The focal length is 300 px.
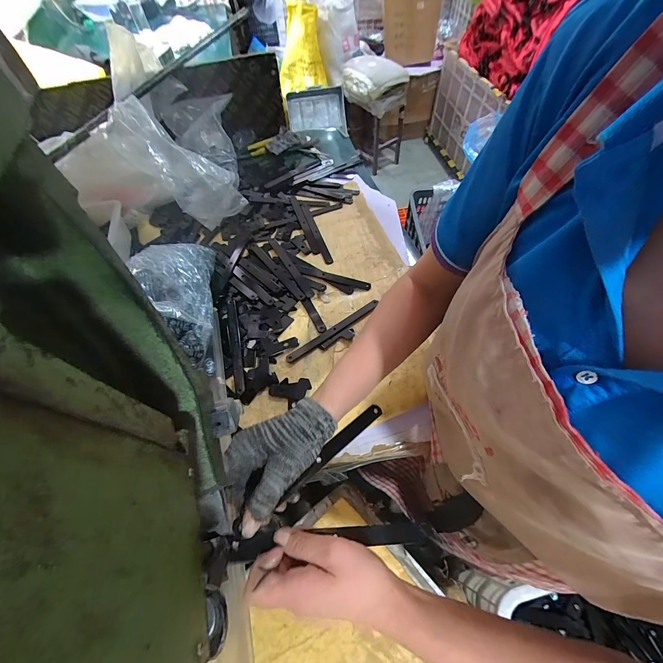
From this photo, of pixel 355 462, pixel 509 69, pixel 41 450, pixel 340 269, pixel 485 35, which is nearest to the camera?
pixel 41 450

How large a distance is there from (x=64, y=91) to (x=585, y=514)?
130.3 cm

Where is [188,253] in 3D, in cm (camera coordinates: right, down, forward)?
(-26.7, -14.4, 55.7)

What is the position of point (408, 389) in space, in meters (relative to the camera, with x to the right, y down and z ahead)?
(0.119, 0.090, 0.463)

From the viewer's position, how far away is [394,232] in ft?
2.270

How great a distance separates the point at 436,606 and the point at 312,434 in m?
0.174

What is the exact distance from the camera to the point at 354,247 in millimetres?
670

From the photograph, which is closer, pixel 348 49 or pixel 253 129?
pixel 253 129

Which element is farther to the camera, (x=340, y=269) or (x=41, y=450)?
(x=340, y=269)

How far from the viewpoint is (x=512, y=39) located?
1577 mm

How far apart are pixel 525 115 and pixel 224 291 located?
1.799ft

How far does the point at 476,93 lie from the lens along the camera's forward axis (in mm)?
1935

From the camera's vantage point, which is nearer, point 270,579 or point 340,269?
point 270,579

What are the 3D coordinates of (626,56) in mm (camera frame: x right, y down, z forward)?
(146, -136, 148)

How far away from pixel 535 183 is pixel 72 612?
28.1 centimetres

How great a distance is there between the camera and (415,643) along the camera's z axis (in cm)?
23.6

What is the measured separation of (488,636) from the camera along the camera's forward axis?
236 millimetres

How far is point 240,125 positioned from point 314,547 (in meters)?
1.104

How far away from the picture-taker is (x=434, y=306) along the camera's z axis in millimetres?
389

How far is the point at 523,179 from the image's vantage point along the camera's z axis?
20.0 centimetres

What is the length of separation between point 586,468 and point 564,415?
26mm

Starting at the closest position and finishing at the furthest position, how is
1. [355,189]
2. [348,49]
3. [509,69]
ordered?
[355,189] → [509,69] → [348,49]

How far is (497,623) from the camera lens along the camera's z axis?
0.811 feet
